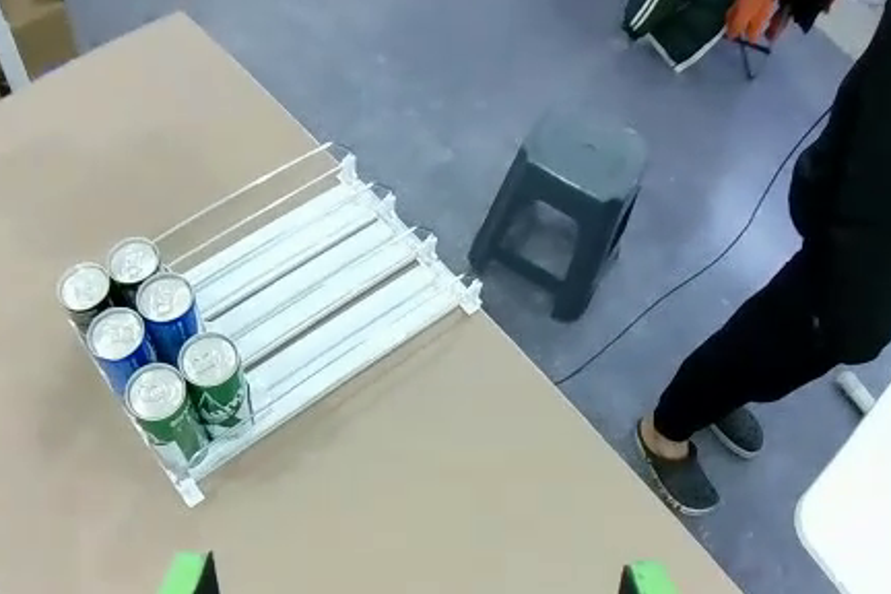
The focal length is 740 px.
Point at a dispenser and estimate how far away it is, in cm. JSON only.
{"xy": [324, 269], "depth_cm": 81.5}
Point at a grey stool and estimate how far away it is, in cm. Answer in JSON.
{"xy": [572, 194], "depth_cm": 154.2}
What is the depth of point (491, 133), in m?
2.132
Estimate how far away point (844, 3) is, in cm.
268.3
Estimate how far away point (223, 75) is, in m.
0.954
